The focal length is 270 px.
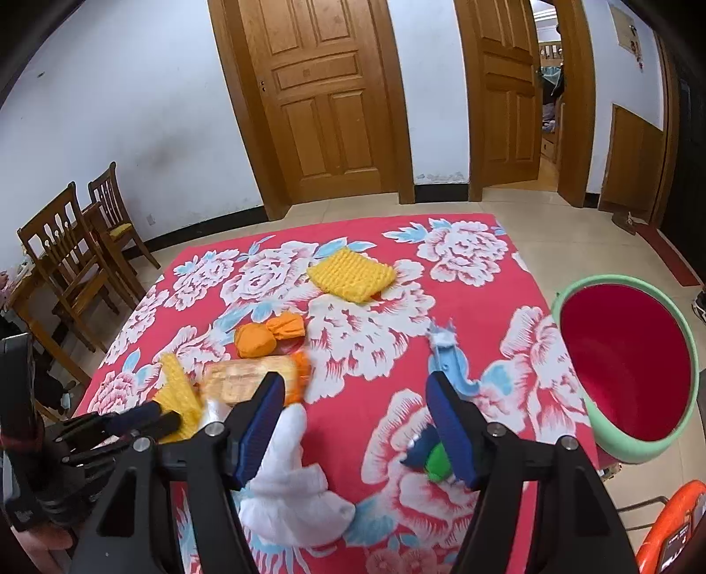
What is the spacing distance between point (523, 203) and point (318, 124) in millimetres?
1439

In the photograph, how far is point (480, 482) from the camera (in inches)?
2.27

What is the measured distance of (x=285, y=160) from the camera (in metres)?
1.619

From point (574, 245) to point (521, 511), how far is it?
1558 mm

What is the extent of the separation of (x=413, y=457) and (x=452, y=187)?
1684 millimetres

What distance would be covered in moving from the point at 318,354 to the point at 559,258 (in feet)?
4.485

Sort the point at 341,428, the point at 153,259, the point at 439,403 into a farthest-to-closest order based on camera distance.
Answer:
the point at 153,259
the point at 341,428
the point at 439,403

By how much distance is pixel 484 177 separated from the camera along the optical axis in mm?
1634

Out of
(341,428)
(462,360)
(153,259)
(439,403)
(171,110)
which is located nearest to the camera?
(439,403)

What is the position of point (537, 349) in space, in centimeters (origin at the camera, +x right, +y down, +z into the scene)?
(15.2, 3.5, 18.5)

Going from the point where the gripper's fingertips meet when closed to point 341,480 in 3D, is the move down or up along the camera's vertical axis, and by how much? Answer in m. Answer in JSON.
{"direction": "down", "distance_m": 0.073}

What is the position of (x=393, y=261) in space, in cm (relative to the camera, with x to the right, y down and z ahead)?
(4.4, -5.1, 29.6)

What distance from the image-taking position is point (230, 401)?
0.178 meters

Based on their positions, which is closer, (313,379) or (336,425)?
(336,425)

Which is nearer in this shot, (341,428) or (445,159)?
(341,428)

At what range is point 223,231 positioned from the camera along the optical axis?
5.944 ft

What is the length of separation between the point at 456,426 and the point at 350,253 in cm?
23.6

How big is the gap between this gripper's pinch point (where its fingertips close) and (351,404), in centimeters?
6.6

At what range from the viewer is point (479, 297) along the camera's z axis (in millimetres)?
238

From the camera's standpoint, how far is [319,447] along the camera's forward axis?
0.541 ft

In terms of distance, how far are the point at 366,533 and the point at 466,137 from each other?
5.596 ft

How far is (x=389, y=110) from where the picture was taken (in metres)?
1.241

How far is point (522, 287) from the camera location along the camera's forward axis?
23.6 centimetres

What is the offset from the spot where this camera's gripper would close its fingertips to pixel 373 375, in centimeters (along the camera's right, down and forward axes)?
(1.4, 1.5, 7.1)

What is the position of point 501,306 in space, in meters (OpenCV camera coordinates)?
(0.137, -0.001, 0.224)

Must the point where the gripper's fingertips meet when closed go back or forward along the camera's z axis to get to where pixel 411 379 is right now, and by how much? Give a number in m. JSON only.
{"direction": "forward", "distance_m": 0.063}

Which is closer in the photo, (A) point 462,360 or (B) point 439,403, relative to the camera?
(B) point 439,403
